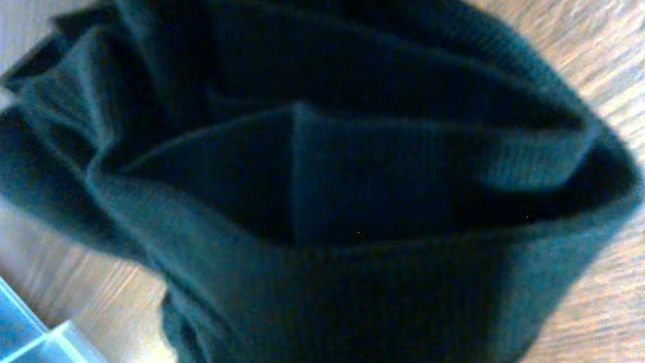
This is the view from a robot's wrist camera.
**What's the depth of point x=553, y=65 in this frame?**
2.6 inches.

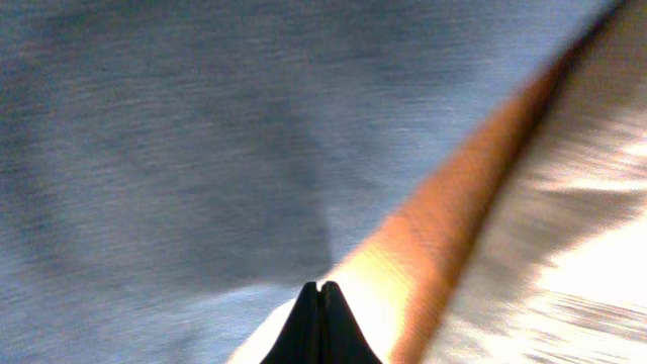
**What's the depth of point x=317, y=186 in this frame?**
4.8 inches.

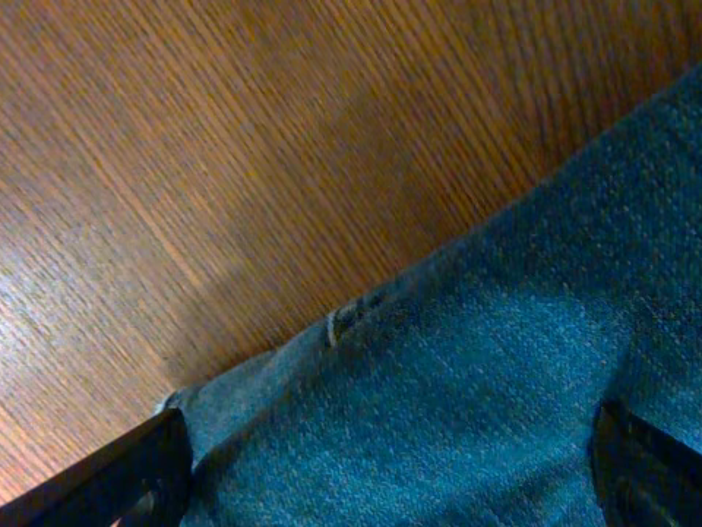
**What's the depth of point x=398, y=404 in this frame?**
3.5 inches.

